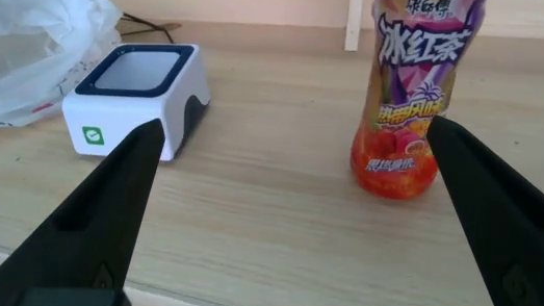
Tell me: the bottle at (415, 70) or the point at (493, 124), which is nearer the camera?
The bottle at (415, 70) is closer.
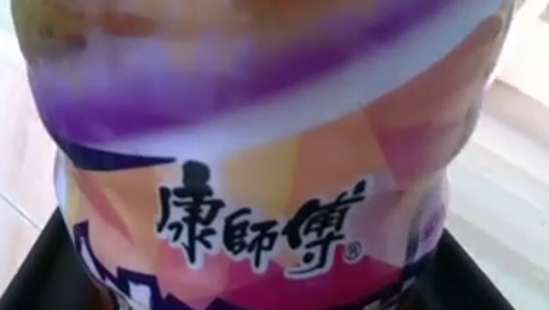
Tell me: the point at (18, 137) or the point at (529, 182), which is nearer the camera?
The point at (18, 137) is closer.
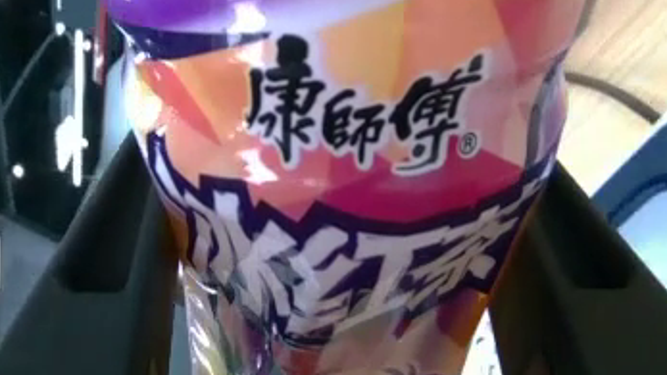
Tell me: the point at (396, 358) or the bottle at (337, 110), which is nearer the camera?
The bottle at (337, 110) is closer.
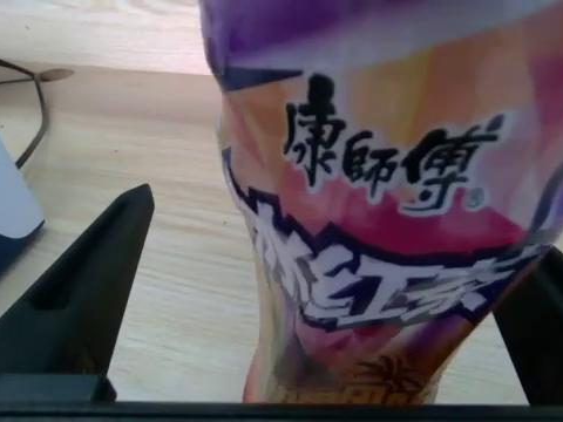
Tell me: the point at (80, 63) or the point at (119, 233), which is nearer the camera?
The point at (119, 233) is closer.
